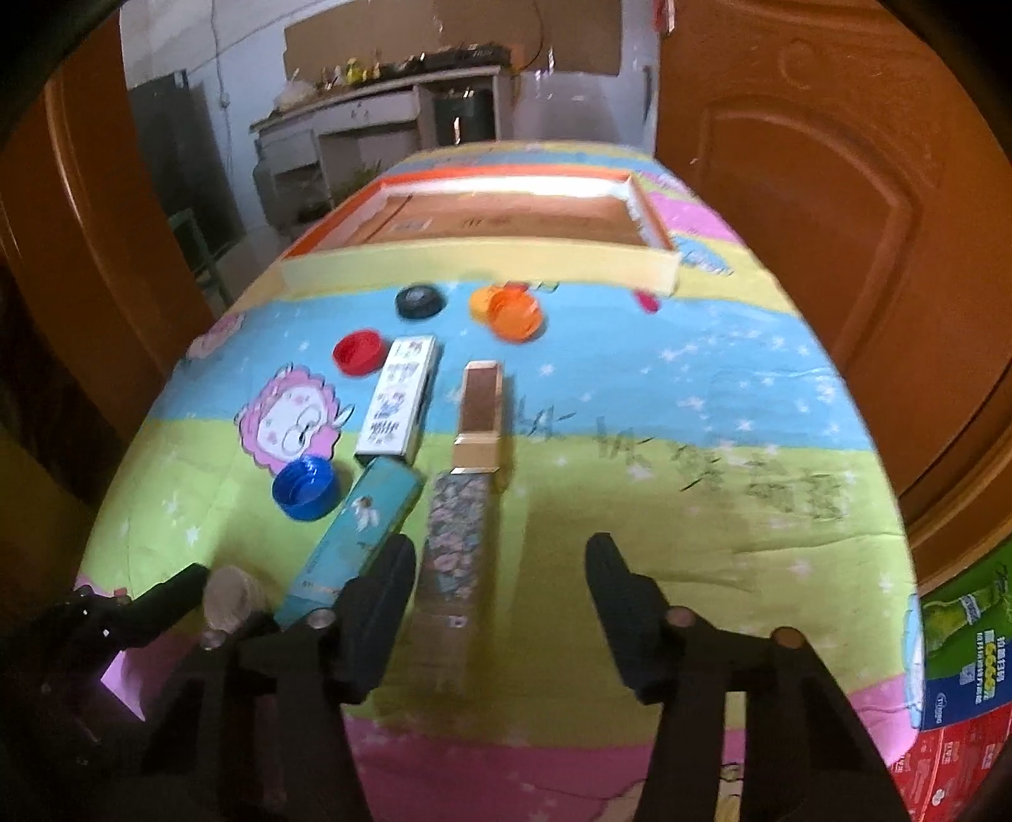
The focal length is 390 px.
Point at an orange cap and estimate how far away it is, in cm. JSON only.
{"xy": [514, 312], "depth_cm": 20.8}
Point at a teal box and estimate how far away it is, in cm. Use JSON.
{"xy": [381, 501], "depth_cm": 14.7}
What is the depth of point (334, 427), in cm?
18.6
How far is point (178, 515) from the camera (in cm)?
15.5
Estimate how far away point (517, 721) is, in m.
0.104
